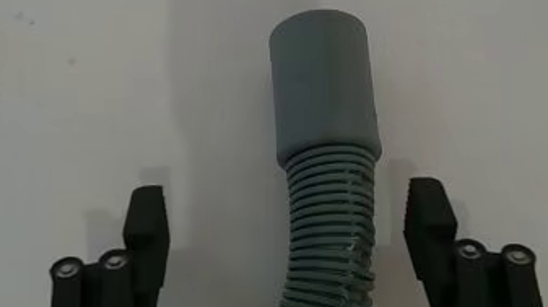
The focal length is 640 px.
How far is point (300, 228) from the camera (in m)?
0.167
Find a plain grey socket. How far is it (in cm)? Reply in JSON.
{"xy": [317, 73], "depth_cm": 17.6}
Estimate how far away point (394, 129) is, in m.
0.206
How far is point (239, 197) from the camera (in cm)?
19.9
